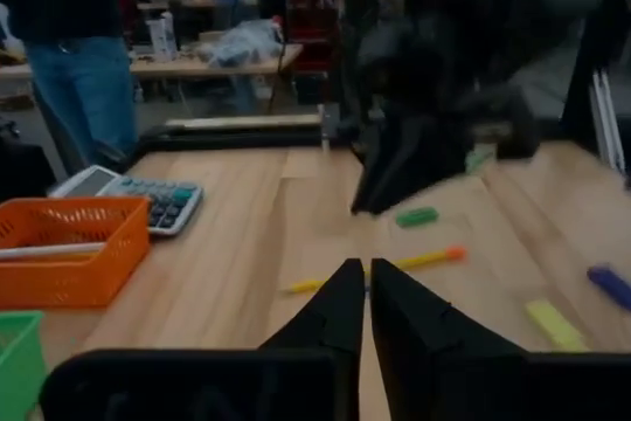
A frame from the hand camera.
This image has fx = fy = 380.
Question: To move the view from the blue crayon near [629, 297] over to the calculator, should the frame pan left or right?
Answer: left

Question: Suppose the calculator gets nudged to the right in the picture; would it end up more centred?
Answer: yes

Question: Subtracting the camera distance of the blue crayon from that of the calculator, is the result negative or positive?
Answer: positive

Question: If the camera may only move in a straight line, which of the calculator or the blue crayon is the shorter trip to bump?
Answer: the blue crayon

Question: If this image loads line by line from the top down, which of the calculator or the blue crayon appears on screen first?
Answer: the calculator

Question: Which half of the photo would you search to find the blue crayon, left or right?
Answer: right

